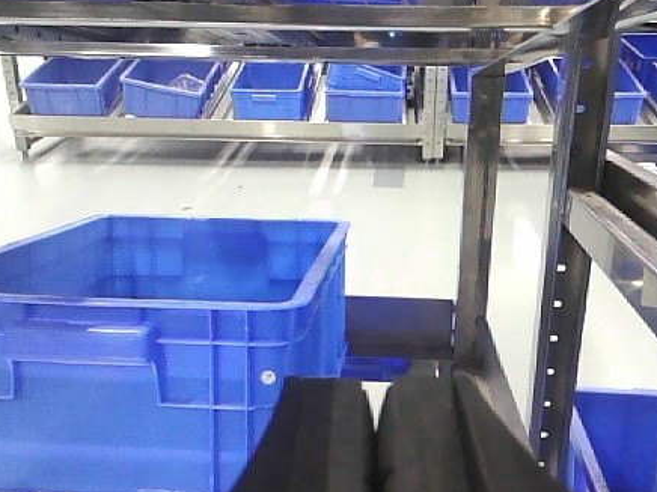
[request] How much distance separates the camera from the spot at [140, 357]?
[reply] 55.4 centimeters
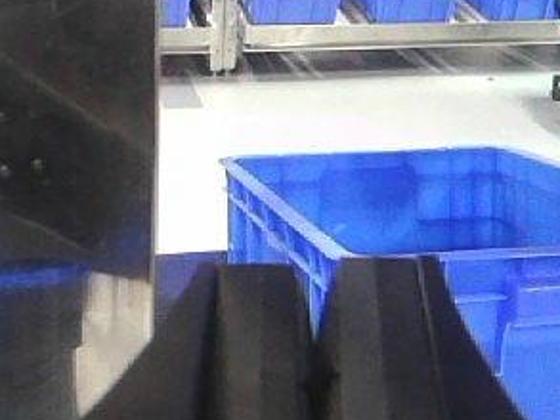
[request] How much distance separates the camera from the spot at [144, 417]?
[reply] 8.9 centimeters
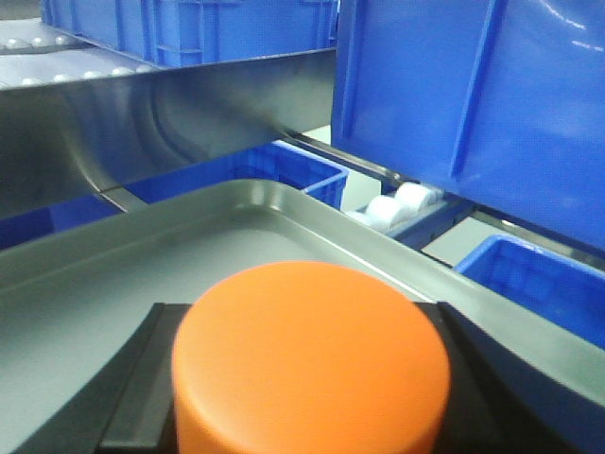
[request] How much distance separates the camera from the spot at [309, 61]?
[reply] 51.1 centimeters
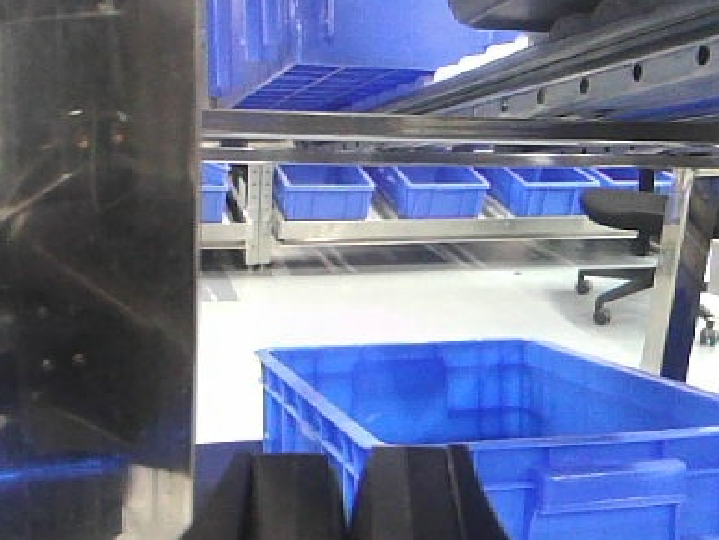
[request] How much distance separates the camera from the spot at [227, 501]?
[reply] 10.4 centimeters
